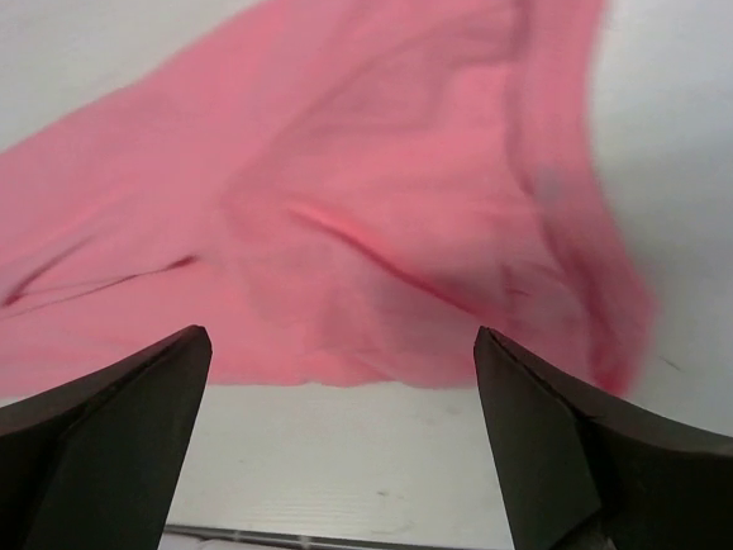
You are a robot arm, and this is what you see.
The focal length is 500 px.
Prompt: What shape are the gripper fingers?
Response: They are wedge-shaped, tapering toward their tips.

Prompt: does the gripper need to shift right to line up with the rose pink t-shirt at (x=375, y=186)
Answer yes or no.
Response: Yes

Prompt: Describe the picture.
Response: A wrinkled pink piece of cloth lies on a pale surface, with two dark gripper fingers reaching in from the bottom corners.

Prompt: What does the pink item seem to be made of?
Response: Soft, thin fabric

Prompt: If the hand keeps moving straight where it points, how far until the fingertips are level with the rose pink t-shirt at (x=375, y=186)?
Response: 11.8 centimetres from the fingertips.

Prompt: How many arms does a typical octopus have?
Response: A typical octopus has eight arms.

